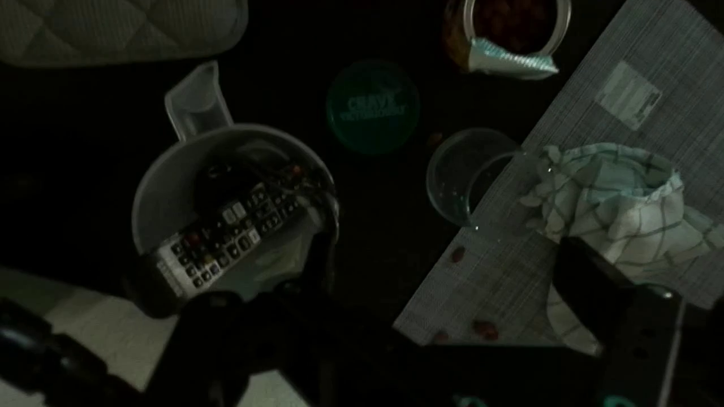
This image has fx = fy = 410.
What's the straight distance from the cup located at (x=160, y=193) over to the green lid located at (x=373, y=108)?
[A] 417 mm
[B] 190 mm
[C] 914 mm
B
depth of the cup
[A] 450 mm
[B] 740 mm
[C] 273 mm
C
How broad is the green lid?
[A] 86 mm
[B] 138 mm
A
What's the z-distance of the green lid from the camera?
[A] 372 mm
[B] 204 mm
A
